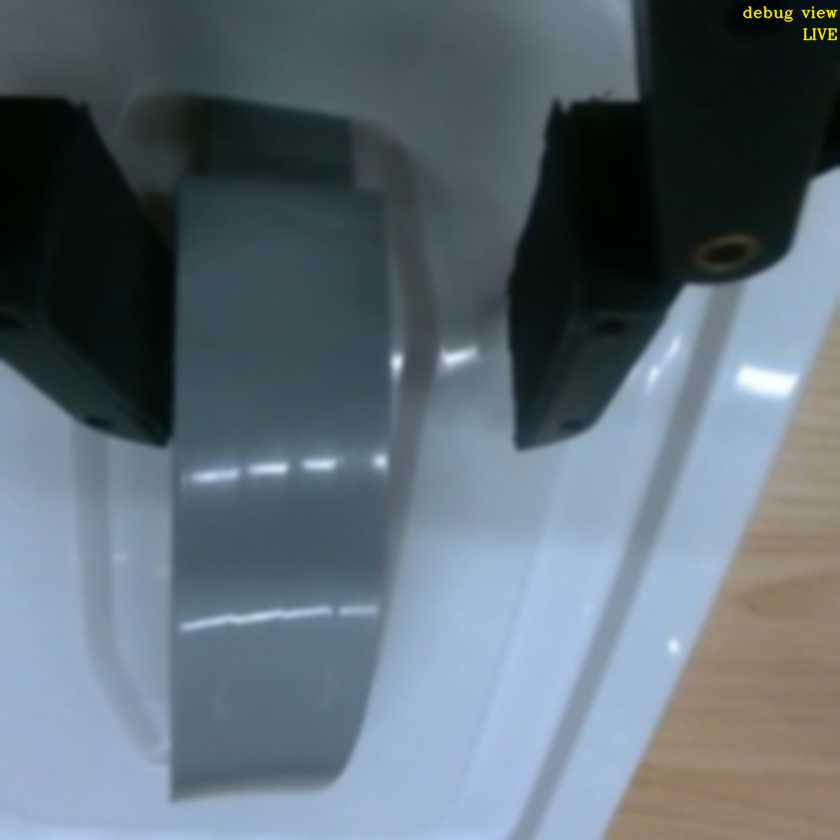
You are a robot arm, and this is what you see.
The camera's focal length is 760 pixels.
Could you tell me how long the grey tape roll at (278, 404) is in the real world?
0.089 m
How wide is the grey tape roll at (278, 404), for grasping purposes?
0.026 m
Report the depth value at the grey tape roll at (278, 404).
0.094 m
